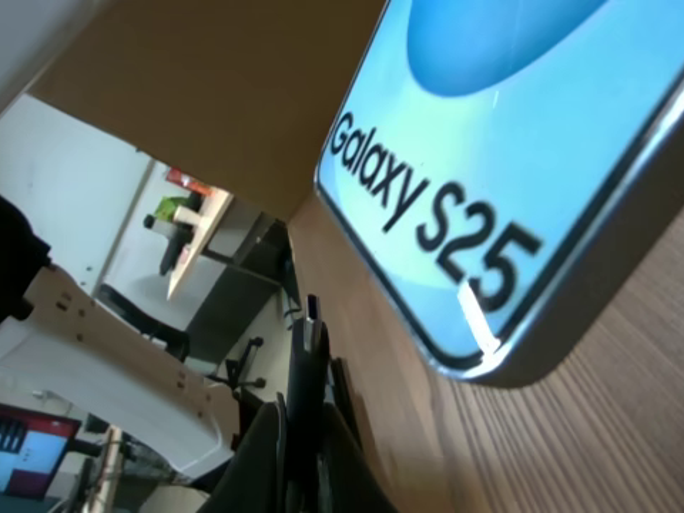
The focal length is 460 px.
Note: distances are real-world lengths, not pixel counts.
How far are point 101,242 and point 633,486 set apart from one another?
296.9 centimetres

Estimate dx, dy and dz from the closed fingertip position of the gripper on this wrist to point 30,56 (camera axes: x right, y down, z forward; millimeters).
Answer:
(-132, -125, 100)

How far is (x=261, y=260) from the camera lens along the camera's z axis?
111.84 inches

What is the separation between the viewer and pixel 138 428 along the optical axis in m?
0.330

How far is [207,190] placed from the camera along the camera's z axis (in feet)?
7.872

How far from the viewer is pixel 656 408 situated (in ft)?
0.911

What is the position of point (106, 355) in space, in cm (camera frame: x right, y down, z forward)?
(-15.9, 6.7, 29.8)

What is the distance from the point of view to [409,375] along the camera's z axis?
457 millimetres

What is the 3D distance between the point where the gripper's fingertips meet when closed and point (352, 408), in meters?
0.445

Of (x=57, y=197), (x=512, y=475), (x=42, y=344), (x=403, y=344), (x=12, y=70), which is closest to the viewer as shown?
(x=12, y=70)

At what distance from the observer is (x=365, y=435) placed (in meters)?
0.482

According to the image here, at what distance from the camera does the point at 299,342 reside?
8.7 centimetres

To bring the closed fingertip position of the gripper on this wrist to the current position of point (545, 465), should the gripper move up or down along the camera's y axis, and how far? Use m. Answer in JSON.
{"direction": "down", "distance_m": 0.104}

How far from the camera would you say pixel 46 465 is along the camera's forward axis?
1.502 meters

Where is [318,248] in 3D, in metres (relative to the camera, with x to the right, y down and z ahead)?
(-0.040, -0.013, 0.748)

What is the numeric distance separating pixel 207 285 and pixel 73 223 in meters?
0.913

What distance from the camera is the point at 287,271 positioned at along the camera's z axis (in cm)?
291.5

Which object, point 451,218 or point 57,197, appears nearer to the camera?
point 451,218

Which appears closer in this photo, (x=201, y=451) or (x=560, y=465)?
(x=560, y=465)

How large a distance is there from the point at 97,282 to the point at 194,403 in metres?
2.898

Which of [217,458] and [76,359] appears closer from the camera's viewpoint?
[76,359]

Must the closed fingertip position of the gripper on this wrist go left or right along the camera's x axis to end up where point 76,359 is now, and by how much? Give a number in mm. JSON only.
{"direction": "left", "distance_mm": 164}

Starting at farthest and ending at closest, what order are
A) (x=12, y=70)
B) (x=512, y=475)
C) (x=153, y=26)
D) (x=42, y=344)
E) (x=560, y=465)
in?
(x=153, y=26) > (x=512, y=475) > (x=560, y=465) > (x=42, y=344) > (x=12, y=70)

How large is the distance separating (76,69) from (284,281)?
2.313 m

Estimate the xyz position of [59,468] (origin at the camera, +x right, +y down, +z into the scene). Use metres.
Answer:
(-0.988, 0.741, 1.525)

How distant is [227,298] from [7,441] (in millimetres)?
1792

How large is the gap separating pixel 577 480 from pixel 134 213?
2.800 metres
